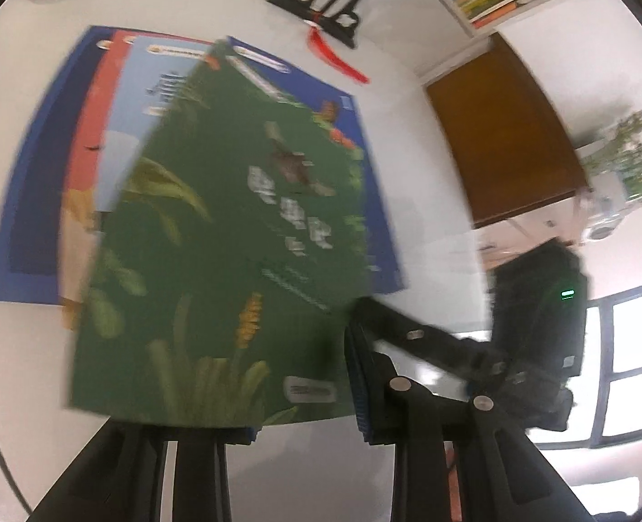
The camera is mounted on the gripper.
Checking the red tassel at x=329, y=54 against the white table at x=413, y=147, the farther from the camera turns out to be the white table.
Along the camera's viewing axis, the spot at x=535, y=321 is 5.4 in out.
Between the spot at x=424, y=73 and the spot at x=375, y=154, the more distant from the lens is the spot at x=424, y=73.
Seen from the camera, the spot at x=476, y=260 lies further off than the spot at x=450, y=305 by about 3.7 in.
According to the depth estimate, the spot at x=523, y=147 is 14.2 in from the camera.
